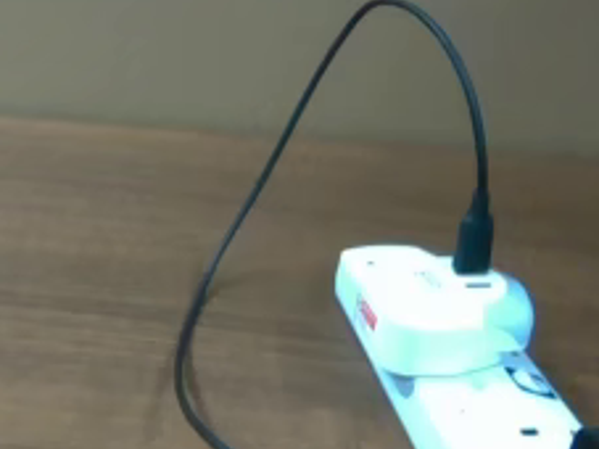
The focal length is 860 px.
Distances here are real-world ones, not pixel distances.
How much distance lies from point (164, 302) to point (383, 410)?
122 mm

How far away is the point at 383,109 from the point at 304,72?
0.067 meters

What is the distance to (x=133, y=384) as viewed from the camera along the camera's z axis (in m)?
0.387

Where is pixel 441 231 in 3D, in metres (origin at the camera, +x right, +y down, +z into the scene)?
(0.085, 0.003, 0.553)

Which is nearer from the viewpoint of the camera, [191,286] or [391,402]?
[391,402]

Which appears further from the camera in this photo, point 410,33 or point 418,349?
point 410,33

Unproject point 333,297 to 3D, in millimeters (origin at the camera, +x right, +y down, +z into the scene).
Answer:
(16, 38, 474)

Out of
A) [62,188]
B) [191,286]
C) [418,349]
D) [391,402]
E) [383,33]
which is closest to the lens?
[418,349]

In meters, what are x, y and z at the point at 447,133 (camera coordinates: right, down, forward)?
(0.107, -0.070, 0.668)

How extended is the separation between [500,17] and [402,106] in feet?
0.301

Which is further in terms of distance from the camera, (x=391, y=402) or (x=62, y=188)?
(x=62, y=188)

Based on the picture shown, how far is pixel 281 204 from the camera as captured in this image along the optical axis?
0.556 metres

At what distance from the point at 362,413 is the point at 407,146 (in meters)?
0.305

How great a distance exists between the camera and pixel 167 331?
42.3 centimetres

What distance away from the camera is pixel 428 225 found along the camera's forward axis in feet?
1.830

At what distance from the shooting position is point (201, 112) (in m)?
0.641

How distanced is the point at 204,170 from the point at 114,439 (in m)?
0.260

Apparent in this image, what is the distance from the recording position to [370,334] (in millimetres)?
398

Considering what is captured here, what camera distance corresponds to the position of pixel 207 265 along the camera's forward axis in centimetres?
48.1

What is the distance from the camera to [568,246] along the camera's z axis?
0.558m

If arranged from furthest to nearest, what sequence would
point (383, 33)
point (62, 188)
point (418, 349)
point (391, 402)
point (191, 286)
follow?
point (383, 33) > point (62, 188) > point (191, 286) > point (391, 402) > point (418, 349)

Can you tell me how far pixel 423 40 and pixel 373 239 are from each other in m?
0.174

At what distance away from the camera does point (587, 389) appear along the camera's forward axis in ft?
1.434
